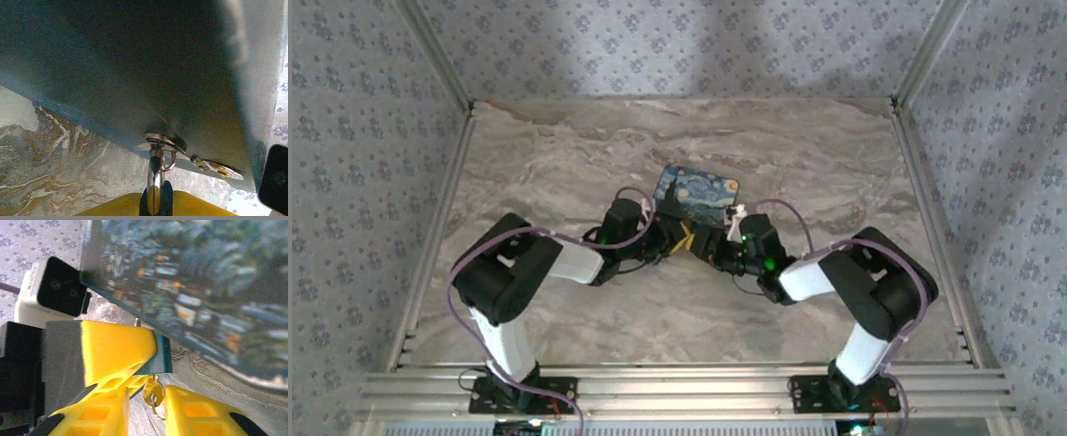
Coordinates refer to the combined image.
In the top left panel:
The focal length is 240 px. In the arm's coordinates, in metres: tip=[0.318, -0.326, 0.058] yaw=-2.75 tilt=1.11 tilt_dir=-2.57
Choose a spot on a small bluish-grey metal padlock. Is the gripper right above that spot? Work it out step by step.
Small bluish-grey metal padlock: at (155, 177)
Going straight down, the gripper lands at: (75, 180)
Error right in the image ≈ -0.004 m
Error up in the image ≈ 0.016 m
Image right, in the arm's axes = (cos(yaw), sin(yaw)) = (cos(-2.75), sin(-2.75)) = (-0.924, -0.382)
Image up, in the arm's axes = (-sin(yaw), cos(yaw)) = (0.382, -0.924)
Move = error right · image right + error up · image up = -0.004 · (-0.924, -0.382) + 0.016 · (0.382, -0.924) = (0.010, -0.013) m
Goal = tip + move = (0.318, -0.326) + (0.010, -0.013) = (0.328, -0.339) m
Length of the move = √(0.010² + (-0.013)²) = 0.016 m
Lined up (within 0.02 m)? 0.016 < 0.02, so yes
